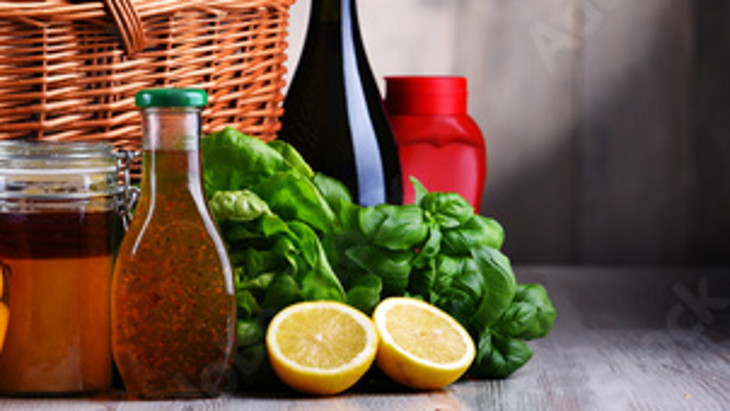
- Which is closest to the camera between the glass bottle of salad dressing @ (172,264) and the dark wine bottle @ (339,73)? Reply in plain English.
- Closer: the glass bottle of salad dressing
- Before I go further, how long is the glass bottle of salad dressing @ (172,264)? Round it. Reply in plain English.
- Approximately 0.2 meters.
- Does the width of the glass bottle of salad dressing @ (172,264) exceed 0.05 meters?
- Yes.
